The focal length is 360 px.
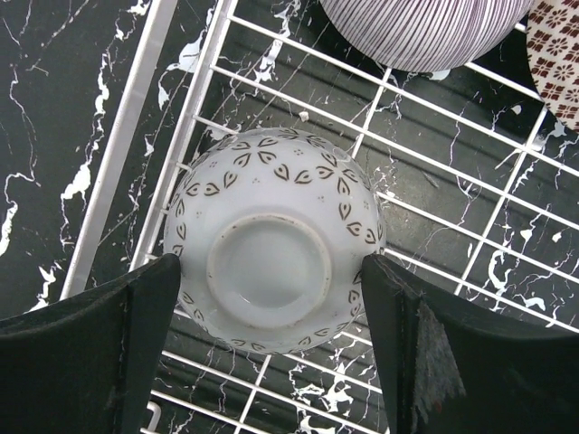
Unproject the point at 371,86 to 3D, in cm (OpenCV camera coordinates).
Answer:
(5.1, -8.5, 22.4)

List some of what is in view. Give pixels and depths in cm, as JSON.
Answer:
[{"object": "striped bowl", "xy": [425, 27], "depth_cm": 15.4}, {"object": "white bowl", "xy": [271, 235], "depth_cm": 13.1}]

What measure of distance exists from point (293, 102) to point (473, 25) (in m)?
0.11

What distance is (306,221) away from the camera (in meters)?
0.13

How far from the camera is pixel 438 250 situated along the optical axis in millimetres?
241

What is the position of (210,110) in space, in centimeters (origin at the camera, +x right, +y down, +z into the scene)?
(-5.1, -7.0, 22.7)

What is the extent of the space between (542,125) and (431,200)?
3.34 inches

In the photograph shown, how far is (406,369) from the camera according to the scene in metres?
0.10

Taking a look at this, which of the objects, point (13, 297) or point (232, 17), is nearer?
point (232, 17)

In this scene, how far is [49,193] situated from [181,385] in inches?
6.38

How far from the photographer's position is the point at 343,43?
8.66 inches

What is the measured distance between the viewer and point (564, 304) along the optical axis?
9.69 inches

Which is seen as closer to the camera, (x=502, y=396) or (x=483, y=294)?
(x=502, y=396)

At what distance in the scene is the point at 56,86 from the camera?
0.737 feet

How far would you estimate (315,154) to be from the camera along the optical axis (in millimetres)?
138

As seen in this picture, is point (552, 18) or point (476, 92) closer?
point (552, 18)

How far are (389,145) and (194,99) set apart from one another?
5.04 inches

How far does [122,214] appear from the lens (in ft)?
0.78
